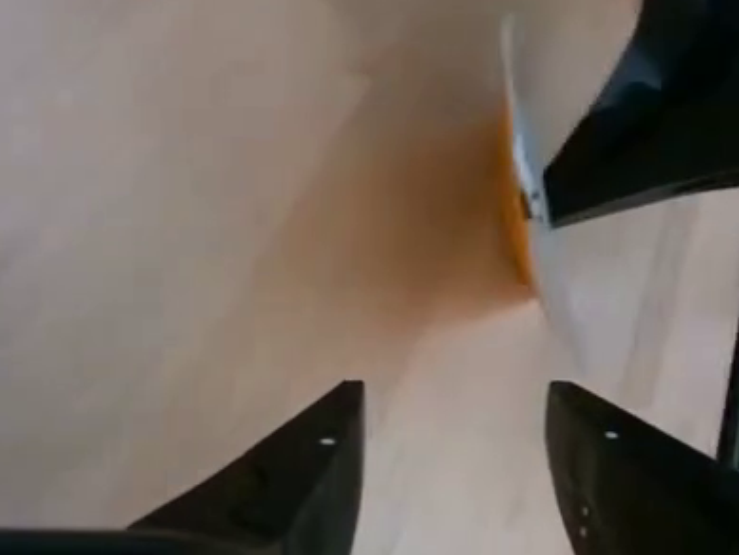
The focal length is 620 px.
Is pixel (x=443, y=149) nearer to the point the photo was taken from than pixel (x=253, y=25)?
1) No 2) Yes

1) No

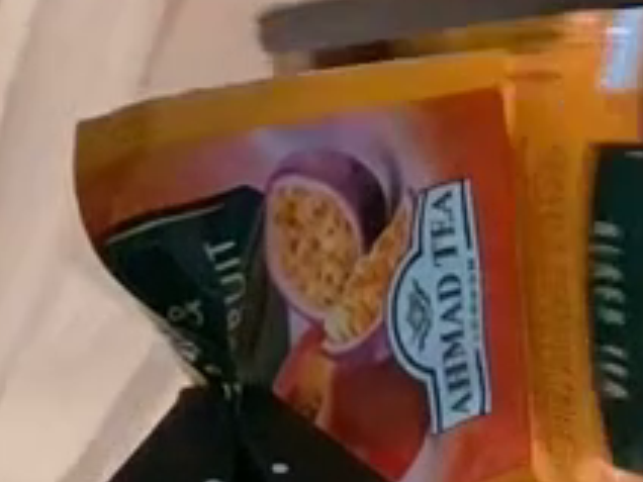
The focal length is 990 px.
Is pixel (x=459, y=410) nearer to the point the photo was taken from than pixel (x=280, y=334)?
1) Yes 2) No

2) No

